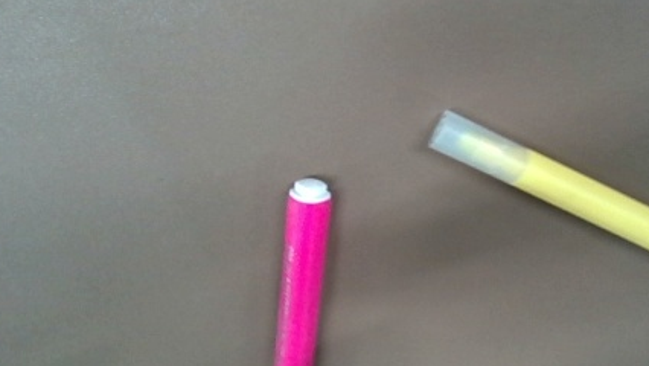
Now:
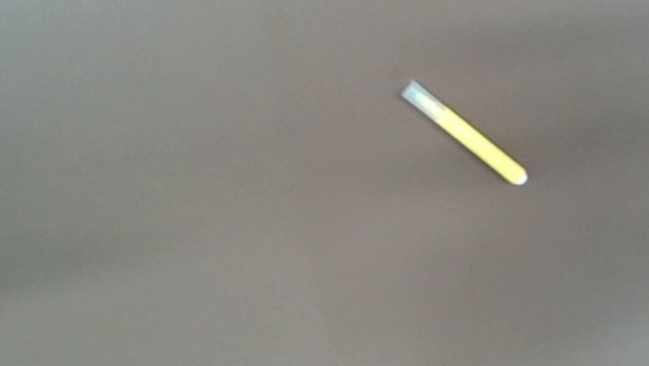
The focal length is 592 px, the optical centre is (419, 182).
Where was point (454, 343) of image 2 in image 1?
out of view
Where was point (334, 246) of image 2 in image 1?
out of view
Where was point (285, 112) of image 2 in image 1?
[204, 230]
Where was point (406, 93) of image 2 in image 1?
[437, 141]
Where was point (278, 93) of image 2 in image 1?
[178, 198]
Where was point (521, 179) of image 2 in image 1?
out of view
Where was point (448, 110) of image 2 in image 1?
[534, 156]
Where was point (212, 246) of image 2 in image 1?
out of view
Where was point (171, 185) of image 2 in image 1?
out of view
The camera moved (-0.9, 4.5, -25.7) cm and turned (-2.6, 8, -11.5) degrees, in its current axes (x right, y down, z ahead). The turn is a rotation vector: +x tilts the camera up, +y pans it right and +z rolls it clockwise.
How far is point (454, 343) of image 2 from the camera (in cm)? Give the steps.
Same point in image 1: out of view, so can't triangulate
Estimated depth ≈ 57.9 cm
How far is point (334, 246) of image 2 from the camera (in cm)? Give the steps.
Same point in image 1: out of view, so can't triangulate
Estimated depth ≈ 52.2 cm
